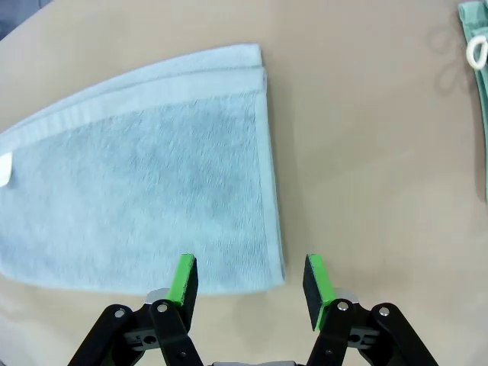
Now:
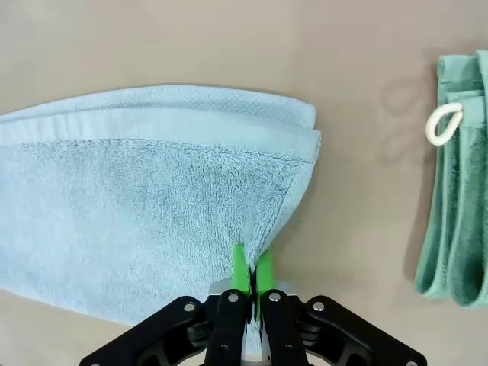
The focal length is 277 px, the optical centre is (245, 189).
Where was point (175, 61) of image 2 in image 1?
[261, 31]
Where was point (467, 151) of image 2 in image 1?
out of view
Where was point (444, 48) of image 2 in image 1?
out of view
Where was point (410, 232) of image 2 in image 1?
[473, 151]
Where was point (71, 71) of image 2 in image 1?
[154, 53]
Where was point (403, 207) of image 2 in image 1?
[464, 130]
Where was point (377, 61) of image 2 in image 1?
[416, 14]
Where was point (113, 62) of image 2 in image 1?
[200, 39]
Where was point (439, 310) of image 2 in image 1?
out of view
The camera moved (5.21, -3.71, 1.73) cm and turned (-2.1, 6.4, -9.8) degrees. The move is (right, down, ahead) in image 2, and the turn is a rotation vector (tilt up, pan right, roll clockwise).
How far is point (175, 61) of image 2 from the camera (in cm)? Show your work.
In image 1: (261, 31)
Lens distortion: too large to triangulate
Estimated depth ≈ 14.8 cm
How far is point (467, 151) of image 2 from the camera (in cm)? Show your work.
In image 1: out of view, so can't triangulate
Estimated depth ≈ 12.9 cm
